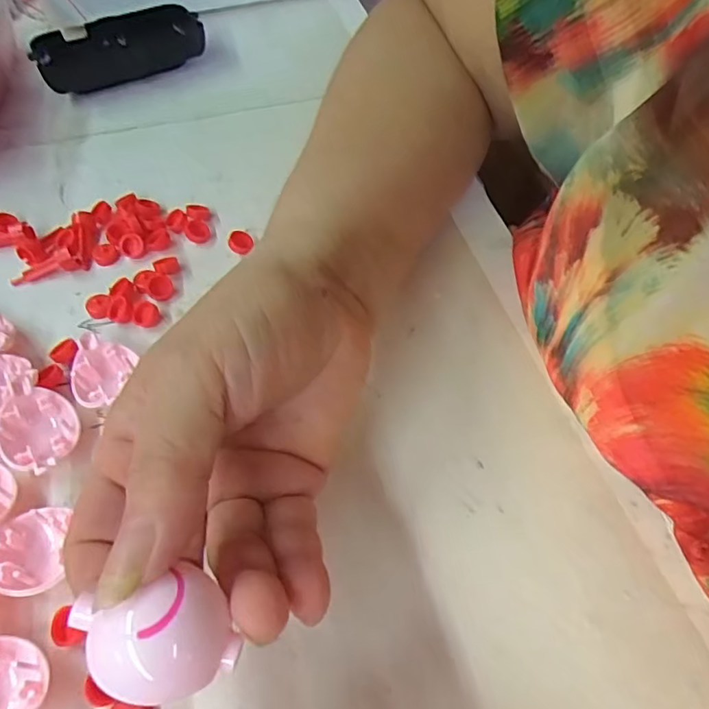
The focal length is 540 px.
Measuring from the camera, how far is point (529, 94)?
0.242 m

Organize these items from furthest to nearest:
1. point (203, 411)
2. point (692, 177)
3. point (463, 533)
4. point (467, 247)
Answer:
point (467, 247) > point (463, 533) > point (692, 177) > point (203, 411)

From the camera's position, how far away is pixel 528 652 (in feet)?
0.589

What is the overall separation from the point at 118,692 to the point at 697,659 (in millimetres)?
178

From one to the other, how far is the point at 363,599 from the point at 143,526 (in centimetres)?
9.0

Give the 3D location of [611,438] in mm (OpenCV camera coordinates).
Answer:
(93, 30, 197)

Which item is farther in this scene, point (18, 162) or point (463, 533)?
point (18, 162)

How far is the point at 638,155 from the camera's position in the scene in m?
0.176

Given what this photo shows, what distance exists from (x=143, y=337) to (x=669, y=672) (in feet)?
0.802

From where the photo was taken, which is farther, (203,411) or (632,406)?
(632,406)

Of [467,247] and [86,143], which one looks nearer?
[467,247]

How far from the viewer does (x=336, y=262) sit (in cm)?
18.4

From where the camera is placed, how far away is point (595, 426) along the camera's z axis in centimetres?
20.3

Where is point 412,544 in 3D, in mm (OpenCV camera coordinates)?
(21, 70, 200)

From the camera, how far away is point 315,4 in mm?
456

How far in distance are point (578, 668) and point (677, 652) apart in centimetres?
3.5

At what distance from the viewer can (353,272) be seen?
19.3 cm

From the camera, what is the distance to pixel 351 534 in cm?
20.0

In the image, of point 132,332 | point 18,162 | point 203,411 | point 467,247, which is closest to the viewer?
point 203,411

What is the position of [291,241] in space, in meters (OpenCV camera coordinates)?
(-0.021, -0.038, 0.181)

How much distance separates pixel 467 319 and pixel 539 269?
0.049 meters

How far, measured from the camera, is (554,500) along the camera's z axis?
8.26 inches

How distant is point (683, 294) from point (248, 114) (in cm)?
29.5
